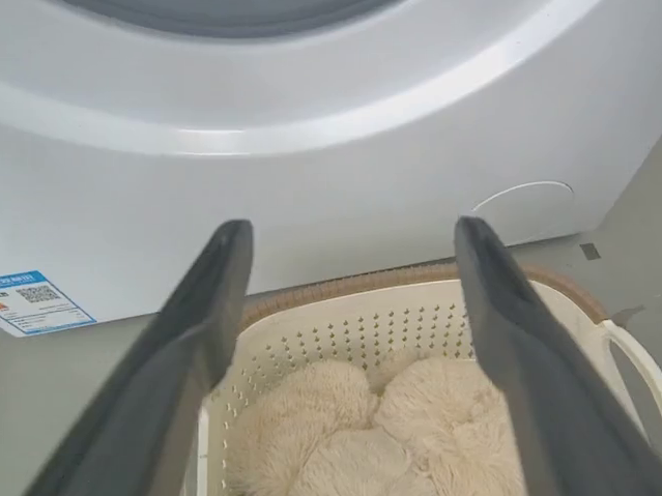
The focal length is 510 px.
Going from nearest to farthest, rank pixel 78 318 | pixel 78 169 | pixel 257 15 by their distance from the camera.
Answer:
pixel 257 15
pixel 78 169
pixel 78 318

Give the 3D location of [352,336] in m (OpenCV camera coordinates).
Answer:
(0.018, 0.073, 0.425)

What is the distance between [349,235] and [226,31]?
217mm

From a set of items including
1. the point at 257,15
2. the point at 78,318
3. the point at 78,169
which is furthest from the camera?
the point at 78,318

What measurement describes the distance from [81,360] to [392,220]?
343 mm

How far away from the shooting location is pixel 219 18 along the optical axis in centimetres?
27.7

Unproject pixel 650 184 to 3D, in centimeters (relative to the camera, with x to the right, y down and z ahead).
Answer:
(39.1, -7.6, 58.5)

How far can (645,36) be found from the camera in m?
0.300

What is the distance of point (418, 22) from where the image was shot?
29.4 cm

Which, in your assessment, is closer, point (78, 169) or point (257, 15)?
point (257, 15)

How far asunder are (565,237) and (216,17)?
1.483ft

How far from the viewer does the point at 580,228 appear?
514mm

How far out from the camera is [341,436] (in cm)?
36.8

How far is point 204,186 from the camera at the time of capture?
1.200ft

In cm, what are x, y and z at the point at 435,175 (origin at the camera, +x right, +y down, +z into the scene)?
(8.3, -5.7, 39.5)

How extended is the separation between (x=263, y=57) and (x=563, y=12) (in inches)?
7.28

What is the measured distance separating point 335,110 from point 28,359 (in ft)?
1.375

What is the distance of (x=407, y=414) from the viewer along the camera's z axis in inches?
14.68

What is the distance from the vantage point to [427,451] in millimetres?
352

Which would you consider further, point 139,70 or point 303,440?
point 303,440

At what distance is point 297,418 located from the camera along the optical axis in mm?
388

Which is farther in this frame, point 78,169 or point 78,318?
point 78,318

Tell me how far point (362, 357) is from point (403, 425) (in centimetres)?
9.1
